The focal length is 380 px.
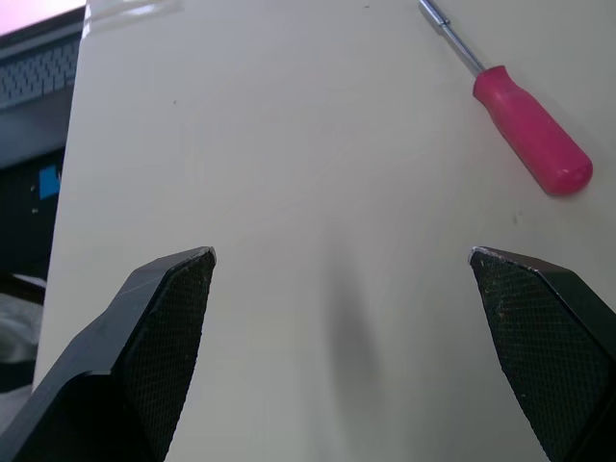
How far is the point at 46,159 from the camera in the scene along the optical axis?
0.495 m

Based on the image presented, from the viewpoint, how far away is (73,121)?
0.912 feet

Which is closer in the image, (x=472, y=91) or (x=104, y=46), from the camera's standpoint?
(x=472, y=91)

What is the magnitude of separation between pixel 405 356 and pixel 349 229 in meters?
0.066

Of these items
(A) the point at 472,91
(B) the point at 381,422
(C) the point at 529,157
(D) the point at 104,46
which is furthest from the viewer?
(D) the point at 104,46

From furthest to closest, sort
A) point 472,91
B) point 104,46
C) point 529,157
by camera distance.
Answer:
point 104,46, point 472,91, point 529,157

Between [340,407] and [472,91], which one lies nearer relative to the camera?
[340,407]

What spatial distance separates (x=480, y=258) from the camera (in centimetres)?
9.7

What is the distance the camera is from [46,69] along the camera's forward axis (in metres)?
0.566

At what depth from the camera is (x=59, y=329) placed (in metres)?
0.199

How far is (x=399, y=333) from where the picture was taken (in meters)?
0.161

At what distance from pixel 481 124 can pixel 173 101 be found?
20.3 centimetres

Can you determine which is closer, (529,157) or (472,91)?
(529,157)

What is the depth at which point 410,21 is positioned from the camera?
254 millimetres

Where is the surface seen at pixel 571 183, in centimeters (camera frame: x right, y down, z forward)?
(12.6, -2.0, 17.3)

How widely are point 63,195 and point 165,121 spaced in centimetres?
8.3

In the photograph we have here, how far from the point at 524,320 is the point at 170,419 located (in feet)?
0.242

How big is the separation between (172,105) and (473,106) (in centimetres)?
19.7

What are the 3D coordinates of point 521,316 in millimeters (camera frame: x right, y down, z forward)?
(46, 19, 78)

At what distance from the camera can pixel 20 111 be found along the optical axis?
53.4cm

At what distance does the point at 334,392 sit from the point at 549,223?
12.7 cm

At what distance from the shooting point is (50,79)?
0.556 meters

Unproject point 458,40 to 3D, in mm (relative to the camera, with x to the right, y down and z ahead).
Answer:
(97, -116, 233)
